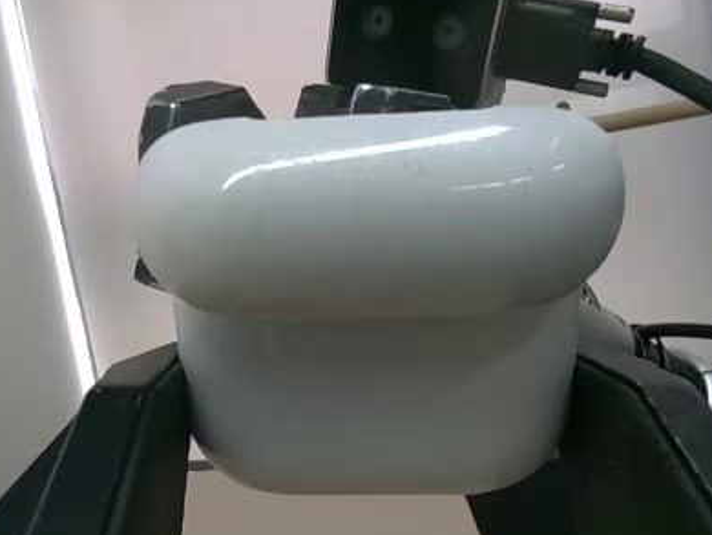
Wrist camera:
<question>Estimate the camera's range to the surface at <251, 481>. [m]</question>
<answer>That's 0.092 m.</answer>
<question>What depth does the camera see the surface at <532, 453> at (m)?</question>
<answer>Estimated at 0.088 m.</answer>
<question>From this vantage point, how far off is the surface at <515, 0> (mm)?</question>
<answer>Around 184 mm.</answer>
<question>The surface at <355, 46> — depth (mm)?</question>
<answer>Roughly 192 mm from the viewpoint.</answer>
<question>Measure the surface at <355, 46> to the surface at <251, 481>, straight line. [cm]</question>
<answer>They're about 13.2 cm apart.</answer>
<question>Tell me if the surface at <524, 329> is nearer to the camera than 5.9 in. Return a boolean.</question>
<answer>true</answer>
